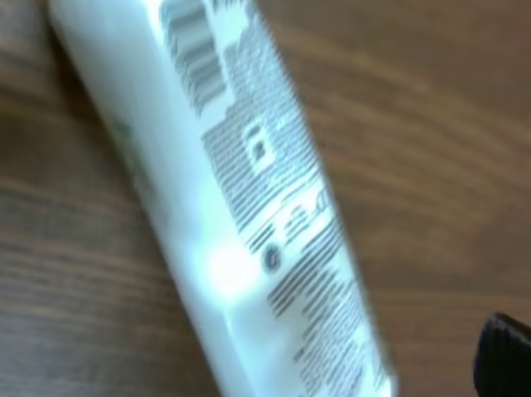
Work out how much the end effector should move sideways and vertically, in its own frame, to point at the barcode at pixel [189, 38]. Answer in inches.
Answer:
0.4 to the left; 1.8 up
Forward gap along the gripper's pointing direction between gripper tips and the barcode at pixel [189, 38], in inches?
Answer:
1.9
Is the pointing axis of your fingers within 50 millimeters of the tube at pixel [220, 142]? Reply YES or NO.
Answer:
YES
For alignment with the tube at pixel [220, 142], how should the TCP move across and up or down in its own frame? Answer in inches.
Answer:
0.1 to the left; 0.9 up
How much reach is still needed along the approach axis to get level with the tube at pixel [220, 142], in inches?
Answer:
1.7
